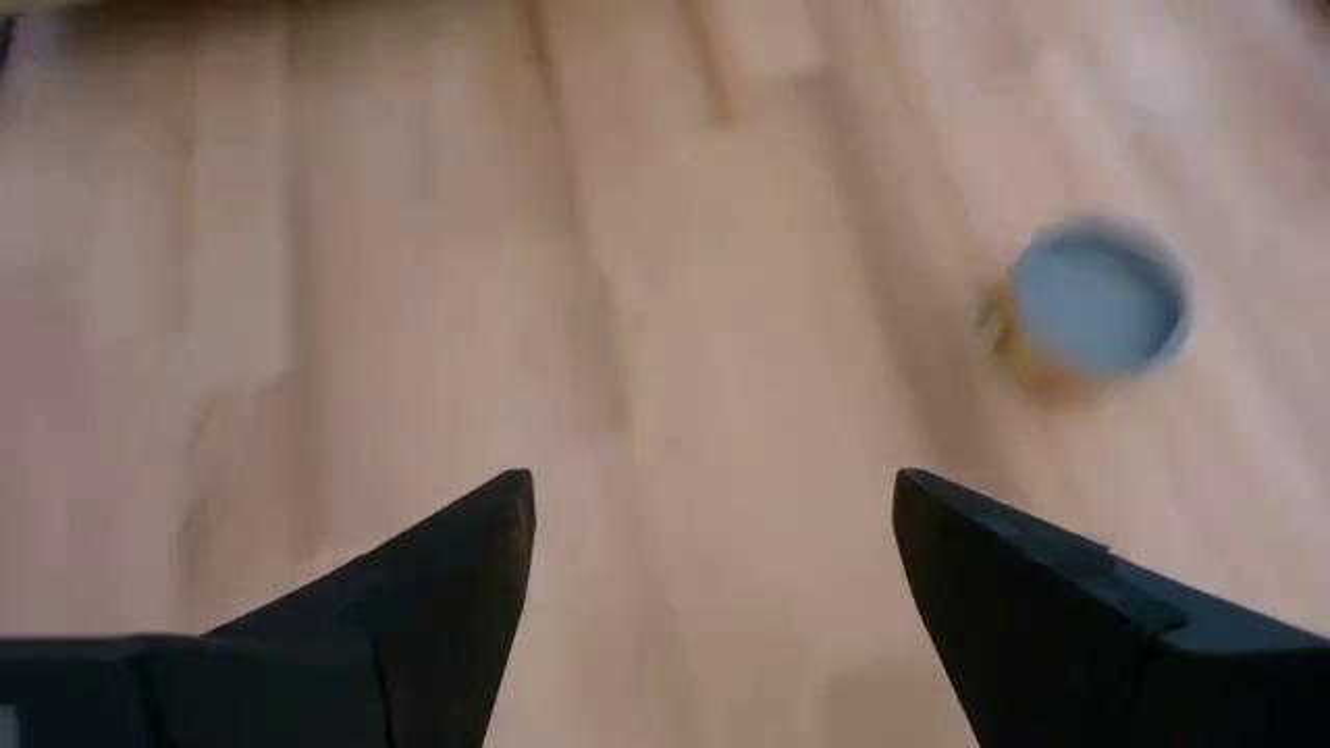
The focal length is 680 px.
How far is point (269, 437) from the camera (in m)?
0.281
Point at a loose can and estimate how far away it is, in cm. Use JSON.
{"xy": [1096, 304], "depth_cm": 25.6}
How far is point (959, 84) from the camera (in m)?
0.329
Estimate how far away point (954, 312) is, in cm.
28.7
